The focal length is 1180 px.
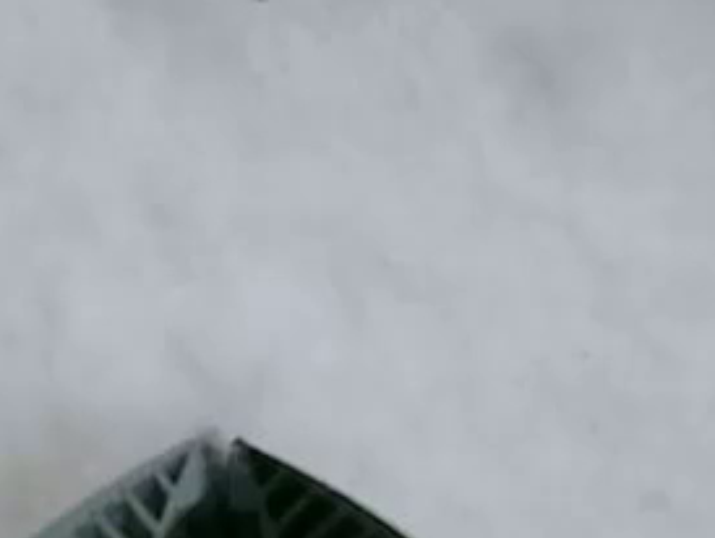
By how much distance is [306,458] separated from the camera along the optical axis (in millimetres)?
142

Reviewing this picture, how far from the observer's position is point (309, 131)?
0.488 feet

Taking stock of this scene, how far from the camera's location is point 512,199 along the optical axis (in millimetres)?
144

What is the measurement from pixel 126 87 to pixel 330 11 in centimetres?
2.8

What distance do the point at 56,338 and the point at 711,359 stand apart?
80mm

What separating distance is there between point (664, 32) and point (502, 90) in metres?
0.02

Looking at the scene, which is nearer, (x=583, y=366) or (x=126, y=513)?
(x=126, y=513)

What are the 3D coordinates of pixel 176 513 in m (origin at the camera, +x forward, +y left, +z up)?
(0.114, 0.018, -0.024)

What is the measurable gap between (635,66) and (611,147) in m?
0.01

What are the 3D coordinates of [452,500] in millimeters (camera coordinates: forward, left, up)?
(139, -11, -27)

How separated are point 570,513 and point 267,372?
39 mm

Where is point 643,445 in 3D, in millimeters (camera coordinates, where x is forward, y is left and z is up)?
(138, -33, -20)

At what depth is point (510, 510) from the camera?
5.44 inches

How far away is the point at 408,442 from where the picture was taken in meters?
0.14

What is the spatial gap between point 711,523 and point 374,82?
0.07m

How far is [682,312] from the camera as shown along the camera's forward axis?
5.49 inches

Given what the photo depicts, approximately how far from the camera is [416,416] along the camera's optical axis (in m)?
0.14

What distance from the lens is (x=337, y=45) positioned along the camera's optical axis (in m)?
0.15

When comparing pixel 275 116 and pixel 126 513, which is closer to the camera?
pixel 126 513

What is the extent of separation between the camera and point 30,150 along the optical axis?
0.503 feet

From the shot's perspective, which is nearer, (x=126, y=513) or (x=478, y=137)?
(x=126, y=513)
